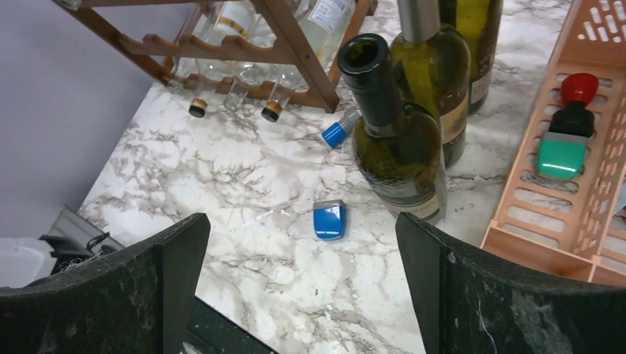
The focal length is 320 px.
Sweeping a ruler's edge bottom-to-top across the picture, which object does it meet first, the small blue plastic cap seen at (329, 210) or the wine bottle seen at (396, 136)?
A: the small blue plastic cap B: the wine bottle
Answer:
A
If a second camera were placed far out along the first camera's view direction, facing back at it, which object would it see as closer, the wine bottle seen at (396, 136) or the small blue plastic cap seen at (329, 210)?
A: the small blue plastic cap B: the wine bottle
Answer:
A
